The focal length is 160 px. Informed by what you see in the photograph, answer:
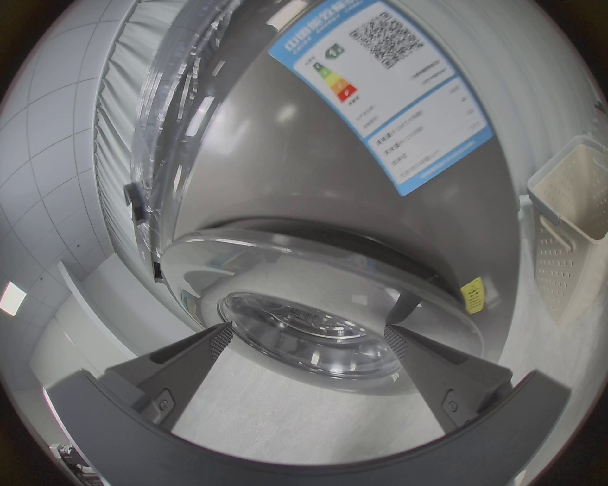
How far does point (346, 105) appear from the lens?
6.7cm

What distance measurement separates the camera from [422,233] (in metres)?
0.092

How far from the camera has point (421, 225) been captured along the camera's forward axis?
8.9cm

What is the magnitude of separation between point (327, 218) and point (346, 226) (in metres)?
0.014

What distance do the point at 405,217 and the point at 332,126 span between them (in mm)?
67

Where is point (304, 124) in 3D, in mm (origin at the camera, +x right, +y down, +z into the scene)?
(0, -65, 78)

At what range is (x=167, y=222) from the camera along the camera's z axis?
0.160m

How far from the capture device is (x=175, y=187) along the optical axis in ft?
0.412

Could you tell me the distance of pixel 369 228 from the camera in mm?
102

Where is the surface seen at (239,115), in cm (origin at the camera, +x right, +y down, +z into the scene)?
(-4.0, -7.8, 8.2)

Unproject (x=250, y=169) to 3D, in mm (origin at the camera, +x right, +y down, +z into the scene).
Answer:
(-36, -49, 101)

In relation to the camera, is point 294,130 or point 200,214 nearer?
point 294,130

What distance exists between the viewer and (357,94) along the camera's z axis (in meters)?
0.062

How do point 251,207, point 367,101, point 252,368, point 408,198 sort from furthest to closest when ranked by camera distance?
point 252,368
point 251,207
point 408,198
point 367,101

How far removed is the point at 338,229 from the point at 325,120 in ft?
0.214

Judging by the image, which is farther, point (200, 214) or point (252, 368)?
point (252, 368)

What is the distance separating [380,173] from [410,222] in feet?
0.119

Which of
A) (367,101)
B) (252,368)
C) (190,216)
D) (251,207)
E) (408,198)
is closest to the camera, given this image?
(367,101)

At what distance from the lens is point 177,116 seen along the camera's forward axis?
0.084m

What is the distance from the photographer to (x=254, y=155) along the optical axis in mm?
95

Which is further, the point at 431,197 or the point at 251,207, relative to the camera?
the point at 251,207

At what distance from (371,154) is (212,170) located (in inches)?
4.31

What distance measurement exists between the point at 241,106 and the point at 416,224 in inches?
5.10
